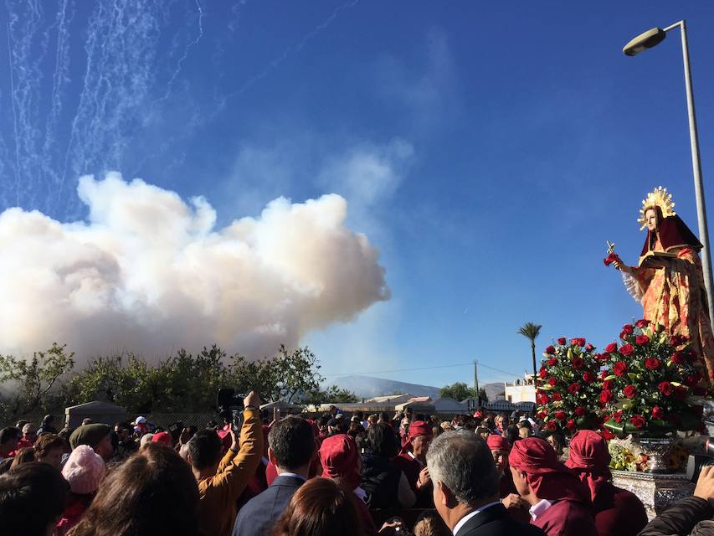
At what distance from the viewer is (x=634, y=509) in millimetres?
3733

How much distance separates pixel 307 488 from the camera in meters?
2.29

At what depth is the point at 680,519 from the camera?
6.75 ft

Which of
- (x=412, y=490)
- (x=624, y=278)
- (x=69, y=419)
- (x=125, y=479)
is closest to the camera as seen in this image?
(x=125, y=479)

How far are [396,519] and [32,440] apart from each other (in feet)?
26.6

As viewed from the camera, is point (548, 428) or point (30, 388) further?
point (30, 388)

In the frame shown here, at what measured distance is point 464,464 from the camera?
2.51m

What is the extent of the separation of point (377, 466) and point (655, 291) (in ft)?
19.0

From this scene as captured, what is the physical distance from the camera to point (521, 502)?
3516mm

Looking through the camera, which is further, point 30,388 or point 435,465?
point 30,388

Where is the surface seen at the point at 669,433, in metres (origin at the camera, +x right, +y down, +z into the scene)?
(3.31, 1.76, 5.96)

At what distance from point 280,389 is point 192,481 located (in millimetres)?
41225

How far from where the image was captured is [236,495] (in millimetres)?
3749

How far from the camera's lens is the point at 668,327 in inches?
325

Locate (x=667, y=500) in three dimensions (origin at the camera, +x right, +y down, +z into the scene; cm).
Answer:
(298, 223, 538)

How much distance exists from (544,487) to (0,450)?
6.36 m

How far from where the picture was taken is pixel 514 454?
3.37m

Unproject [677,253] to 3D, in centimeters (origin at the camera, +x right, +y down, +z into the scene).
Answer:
(497, -23, 870)

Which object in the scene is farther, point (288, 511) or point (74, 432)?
point (74, 432)

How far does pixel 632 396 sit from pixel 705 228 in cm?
469

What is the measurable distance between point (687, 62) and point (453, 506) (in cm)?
1042

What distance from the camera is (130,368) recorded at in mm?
36868

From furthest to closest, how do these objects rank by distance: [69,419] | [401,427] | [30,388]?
[30,388]
[69,419]
[401,427]
